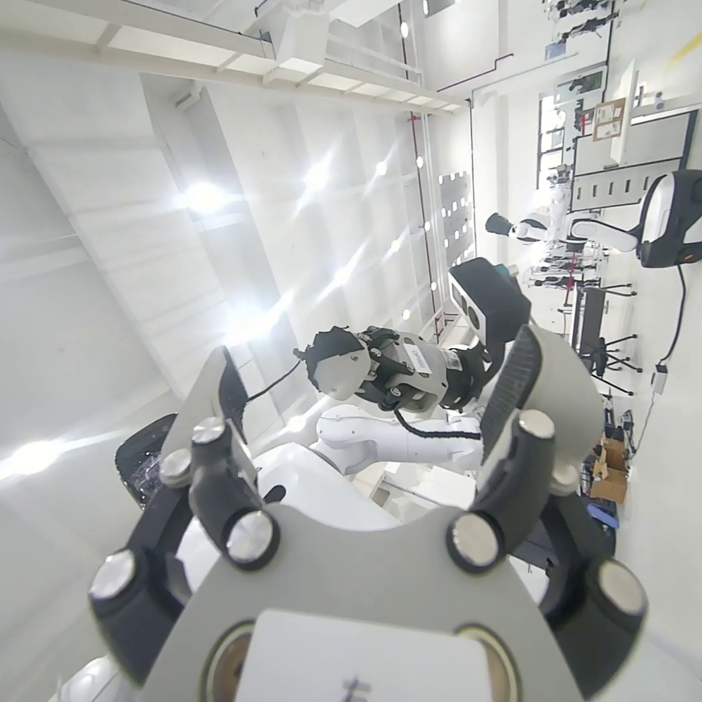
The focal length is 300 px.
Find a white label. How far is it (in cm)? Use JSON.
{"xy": [298, 657], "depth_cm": 4.4}
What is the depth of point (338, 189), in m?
6.012
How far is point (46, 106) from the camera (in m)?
3.286
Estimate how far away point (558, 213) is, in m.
2.378
